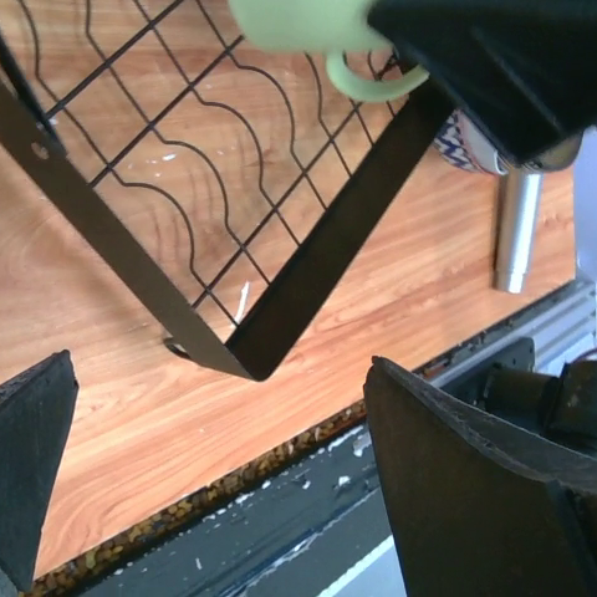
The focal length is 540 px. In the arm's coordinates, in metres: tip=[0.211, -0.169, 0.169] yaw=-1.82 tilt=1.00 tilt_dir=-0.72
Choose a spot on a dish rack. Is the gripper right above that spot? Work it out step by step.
Dish rack: at (151, 98)
Where the gripper would land: (37, 324)
Gap right in the image ≈ 0.062 m
Gap up in the image ≈ 0.128 m
Image right, in the arm's axes = (cos(yaw), sin(yaw)) = (cos(-1.82), sin(-1.82)) = (-0.247, -0.969)
Image up, in the arm's axes = (-sin(yaw), cos(yaw)) = (0.969, -0.247)
Move = gap right * image right + gap up * image up = 0.062 * (-0.247, -0.969) + 0.128 * (0.969, -0.247) = (0.109, -0.092) m
Goal = tip + move = (0.211, -0.169) + (0.109, -0.092) = (0.320, -0.261) m
Length of the move = sqrt(0.109^2 + (-0.092)^2) = 0.143 m
Lined up (within 0.02 m)? 0.143 >= 0.02, so no
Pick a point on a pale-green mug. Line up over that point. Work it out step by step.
Pale-green mug: at (322, 27)
Where the gripper would land: (37, 324)
Gap right in the image ≈ 0.070 m
Gap up in the image ≈ 0.124 m
Image right, in the arm's axes = (cos(yaw), sin(yaw)) = (cos(-1.82), sin(-1.82)) = (-0.247, -0.969)
Image up, in the arm's axes = (-sin(yaw), cos(yaw)) = (0.969, -0.247)
Move = gap right * image right + gap up * image up = 0.070 * (-0.247, -0.969) + 0.124 * (0.969, -0.247) = (0.103, -0.098) m
Goal = tip + move = (0.211, -0.169) + (0.103, -0.098) = (0.314, -0.267) m
Length of the move = sqrt(0.103^2 + (-0.098)^2) = 0.142 m
Lined up already (within 0.02 m)? 0.142 >= 0.02, so no
